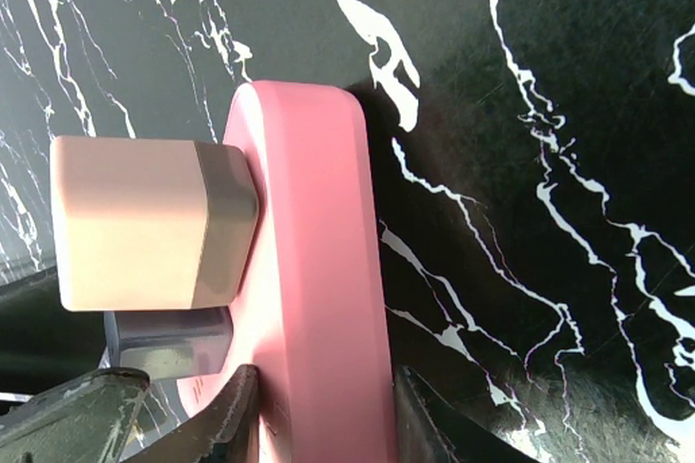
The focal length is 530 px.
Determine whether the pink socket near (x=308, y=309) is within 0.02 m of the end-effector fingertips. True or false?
false
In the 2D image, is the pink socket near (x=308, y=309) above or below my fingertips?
above
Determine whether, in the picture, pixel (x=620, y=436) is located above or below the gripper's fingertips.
below
